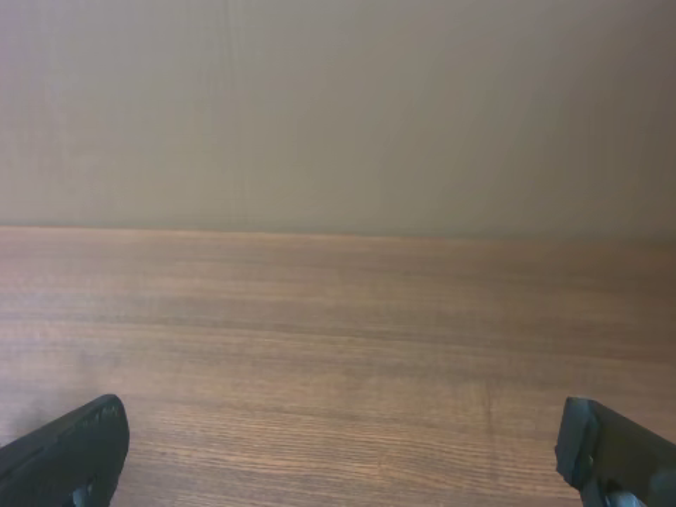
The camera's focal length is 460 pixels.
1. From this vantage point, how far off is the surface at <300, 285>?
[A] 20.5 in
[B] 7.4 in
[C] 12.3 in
[A]
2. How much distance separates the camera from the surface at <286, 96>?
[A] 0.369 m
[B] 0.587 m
[B]
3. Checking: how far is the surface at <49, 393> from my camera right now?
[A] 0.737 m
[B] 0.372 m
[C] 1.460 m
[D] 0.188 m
[B]
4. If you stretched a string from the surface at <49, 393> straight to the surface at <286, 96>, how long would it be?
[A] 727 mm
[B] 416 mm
[B]
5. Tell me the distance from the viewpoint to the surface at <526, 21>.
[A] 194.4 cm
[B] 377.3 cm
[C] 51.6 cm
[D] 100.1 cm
[C]
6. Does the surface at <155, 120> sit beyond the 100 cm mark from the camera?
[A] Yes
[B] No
[B]
